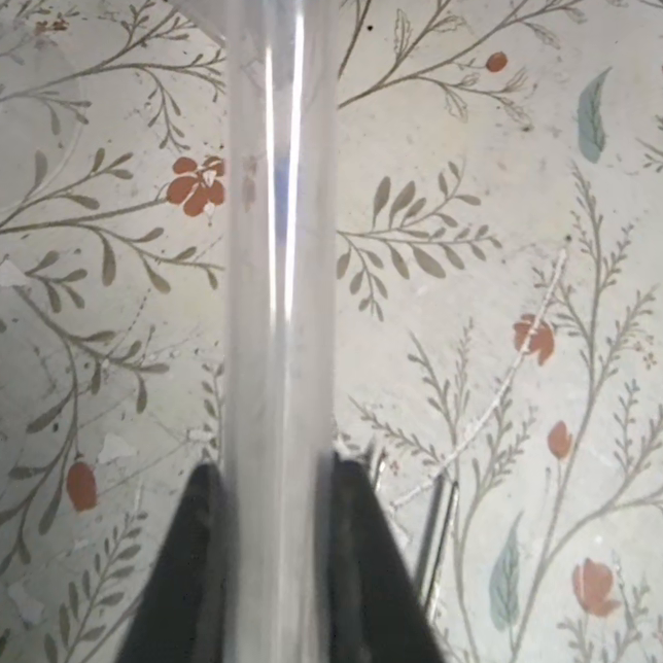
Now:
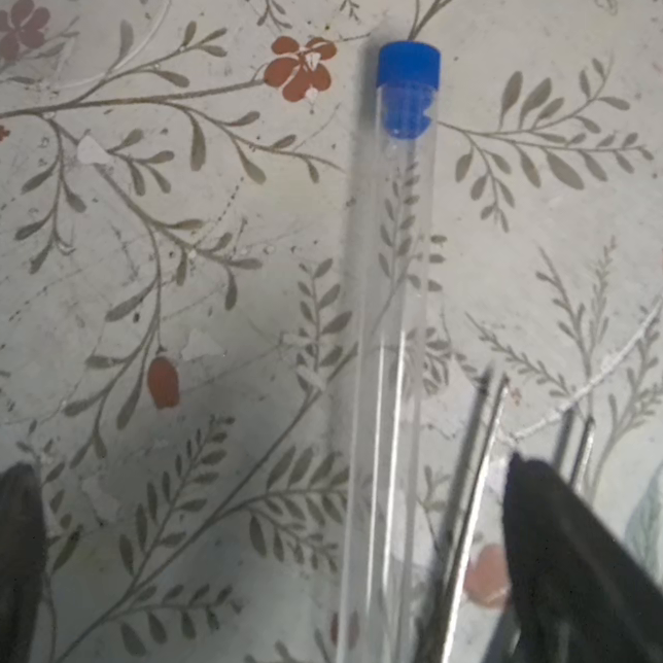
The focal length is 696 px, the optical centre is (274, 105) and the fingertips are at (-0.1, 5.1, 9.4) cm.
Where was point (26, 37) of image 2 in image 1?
out of view
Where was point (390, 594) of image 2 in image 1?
out of view
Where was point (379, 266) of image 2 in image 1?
[270, 361]
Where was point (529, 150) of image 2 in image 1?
[398, 246]
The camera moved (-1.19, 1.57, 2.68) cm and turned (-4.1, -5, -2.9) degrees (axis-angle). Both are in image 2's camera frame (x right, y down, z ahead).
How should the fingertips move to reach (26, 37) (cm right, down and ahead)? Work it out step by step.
In image 1: out of view, so can't triangulate
Depth by eye ≈ 18.6 cm
Right of the camera = (x − centre x) × depth / focal length = (26 − 274) × 18.6 / 696 = -6.6 cm
Down from the camera = (y − centre y) × depth / focal length = (37 − 105) × 18.6 / 696 = -1.8 cm
Offset = (right, down, depth) − fingertips = (-6.6, -1.8, 18.6) − (-0.1, 5.1, 9.4) = (-6.5, -6.9, 9.2) cm
Between the fingers? no
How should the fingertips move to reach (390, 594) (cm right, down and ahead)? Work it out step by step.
In image 1: out of view, so can't triangulate
Depth by eye ≈ 14.8 cm
Right of the camera ≈ 2.5 cm
Down from the camera ≈ 9.7 cm
Offset = (right, down, depth) − fingertips = (2.5, 9.7, 14.8) − (-0.1, 5.1, 9.4) = (2.6, 4.6, 5.4) cm
Between the fingers? no
